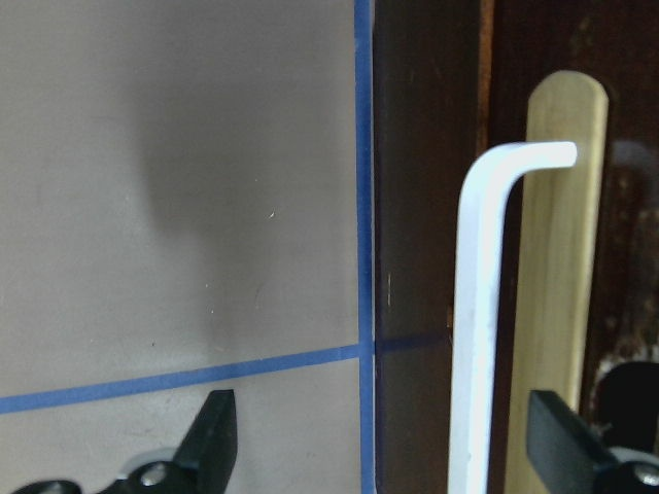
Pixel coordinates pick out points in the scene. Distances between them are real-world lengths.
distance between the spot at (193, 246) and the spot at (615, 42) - 237 millimeters.
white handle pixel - (477, 308)
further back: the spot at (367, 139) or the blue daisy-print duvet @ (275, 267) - No blue daisy-print duvet in this image.
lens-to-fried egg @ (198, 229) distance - Not in this picture.
